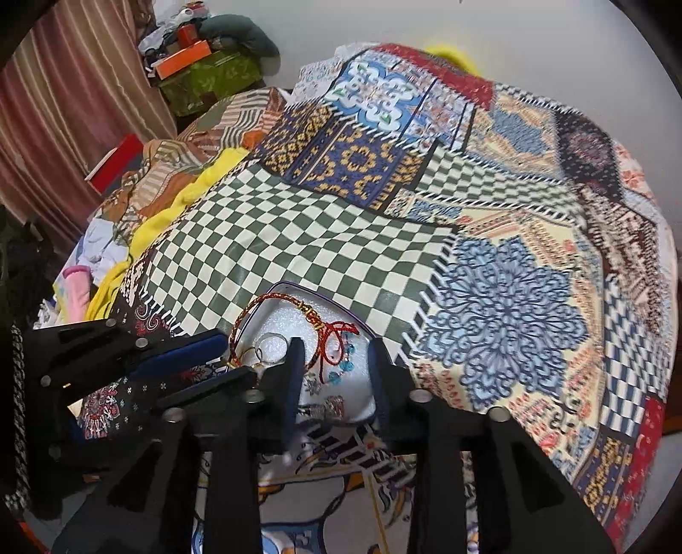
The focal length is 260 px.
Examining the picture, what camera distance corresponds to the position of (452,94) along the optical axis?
33.3 centimetres

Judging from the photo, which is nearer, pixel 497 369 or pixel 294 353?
pixel 294 353

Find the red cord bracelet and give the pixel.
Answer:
[337,337]

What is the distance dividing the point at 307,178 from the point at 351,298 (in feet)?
0.568

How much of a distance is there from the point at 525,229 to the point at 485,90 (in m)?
0.410

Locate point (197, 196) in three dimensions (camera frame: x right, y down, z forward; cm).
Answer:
(-20.4, -12.9, 34.5)

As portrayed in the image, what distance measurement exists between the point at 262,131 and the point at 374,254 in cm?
68.0

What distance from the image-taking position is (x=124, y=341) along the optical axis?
0.102 meters

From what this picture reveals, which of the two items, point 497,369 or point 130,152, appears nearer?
point 497,369

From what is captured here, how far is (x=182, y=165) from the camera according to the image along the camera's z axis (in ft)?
2.062

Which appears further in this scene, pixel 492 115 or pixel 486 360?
pixel 492 115

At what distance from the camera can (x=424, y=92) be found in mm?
315

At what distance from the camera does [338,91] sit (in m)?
0.294

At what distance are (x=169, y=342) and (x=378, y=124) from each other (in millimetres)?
337

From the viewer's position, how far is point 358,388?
0.457 ft

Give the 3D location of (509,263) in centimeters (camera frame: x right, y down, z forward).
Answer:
(14.0, -1.5, 17.4)

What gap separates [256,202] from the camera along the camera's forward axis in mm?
249

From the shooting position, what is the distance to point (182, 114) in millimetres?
1158
